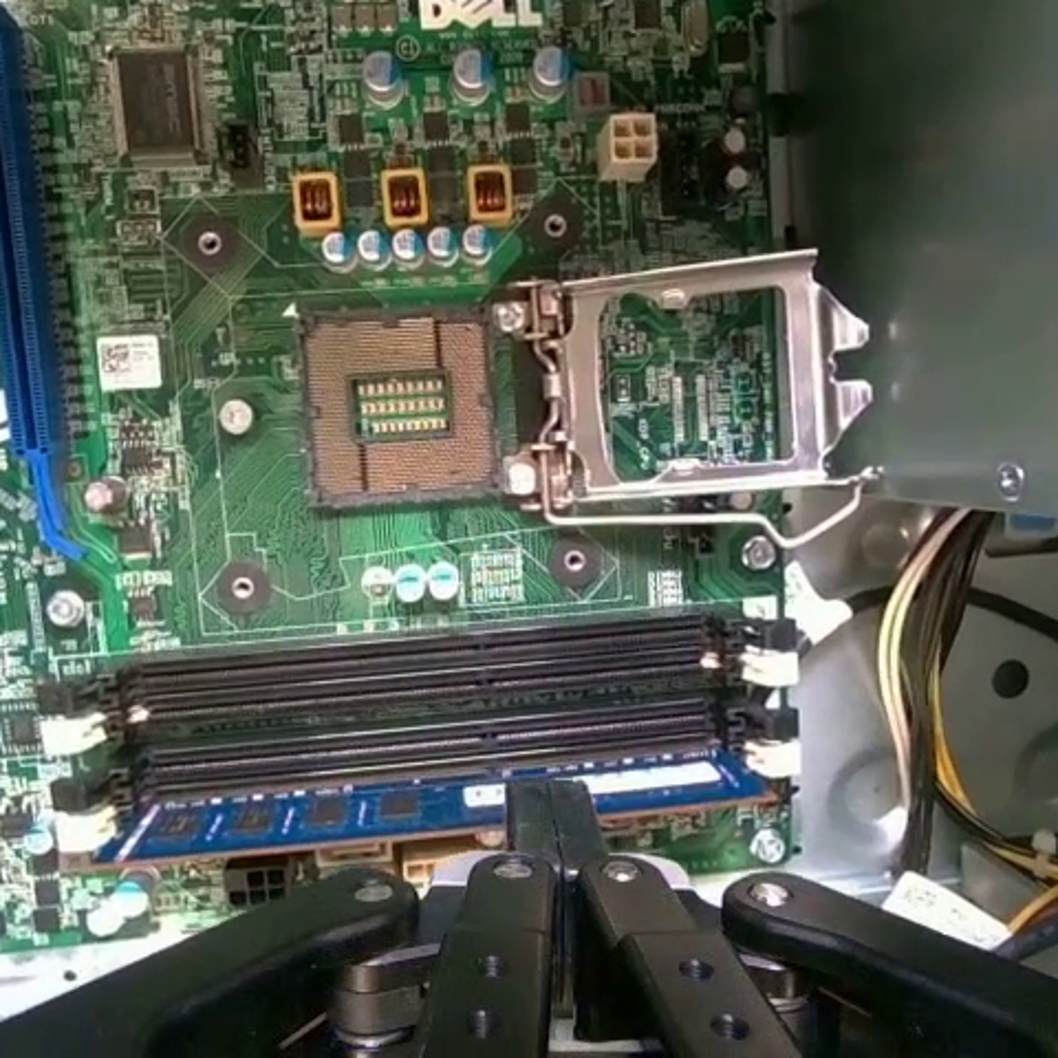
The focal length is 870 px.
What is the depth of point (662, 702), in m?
0.200
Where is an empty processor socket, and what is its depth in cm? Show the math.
Location: (404, 411)
Endpoints: (308, 412), (491, 401)
Size in pixels = sqrt((491 - 308)^2 + (412 - 401)^2) = 183 px
Actual size ≈ 4.0 cm
Depth = focal length * actual size / size in pixels = 870 * 4.0 / 183 = 19.0 cm
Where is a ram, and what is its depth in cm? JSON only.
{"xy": [329, 818], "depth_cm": 17.8}
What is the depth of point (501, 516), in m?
0.198
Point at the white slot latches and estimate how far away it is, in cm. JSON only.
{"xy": [770, 763], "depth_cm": 19.1}
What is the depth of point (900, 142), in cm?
16.0
